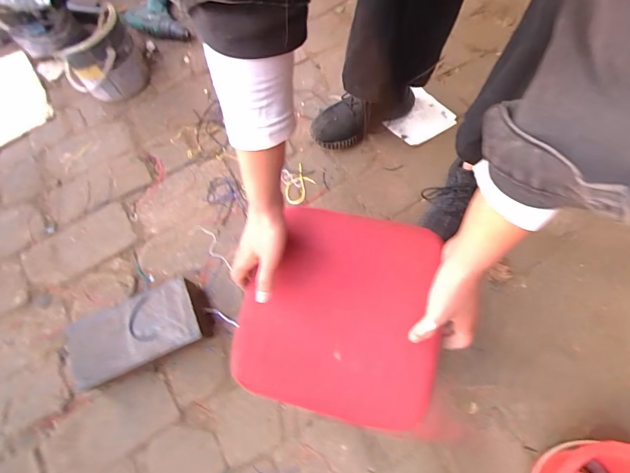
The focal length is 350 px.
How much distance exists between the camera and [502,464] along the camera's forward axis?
561 mm

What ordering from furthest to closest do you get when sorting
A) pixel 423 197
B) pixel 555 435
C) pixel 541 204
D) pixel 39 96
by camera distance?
pixel 39 96
pixel 423 197
pixel 555 435
pixel 541 204

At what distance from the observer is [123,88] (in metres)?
0.868

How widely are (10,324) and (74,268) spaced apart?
5.39 inches

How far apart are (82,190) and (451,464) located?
87.4 cm

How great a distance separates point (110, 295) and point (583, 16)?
759mm

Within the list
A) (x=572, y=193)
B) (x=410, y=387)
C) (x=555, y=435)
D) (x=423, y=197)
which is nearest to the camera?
(x=572, y=193)

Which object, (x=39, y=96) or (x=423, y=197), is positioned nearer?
(x=423, y=197)

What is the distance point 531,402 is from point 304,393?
0.413 metres

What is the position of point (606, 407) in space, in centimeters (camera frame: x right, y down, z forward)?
(48.2, 28.4, 58.7)

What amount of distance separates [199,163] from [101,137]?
246mm

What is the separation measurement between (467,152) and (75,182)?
0.799m

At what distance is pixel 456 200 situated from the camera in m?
0.668

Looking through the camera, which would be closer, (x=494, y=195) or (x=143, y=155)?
(x=494, y=195)

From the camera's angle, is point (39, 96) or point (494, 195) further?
point (39, 96)

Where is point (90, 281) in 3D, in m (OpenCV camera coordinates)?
(-0.428, 0.086, 0.676)

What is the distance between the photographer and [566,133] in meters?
0.231

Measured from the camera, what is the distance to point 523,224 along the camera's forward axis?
0.298 m

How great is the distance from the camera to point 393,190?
2.482 ft

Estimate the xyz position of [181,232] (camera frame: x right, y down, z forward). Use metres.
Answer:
(-0.275, -0.008, 0.729)

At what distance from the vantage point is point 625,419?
580 millimetres

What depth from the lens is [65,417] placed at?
1.930 ft

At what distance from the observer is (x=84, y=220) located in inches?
28.97
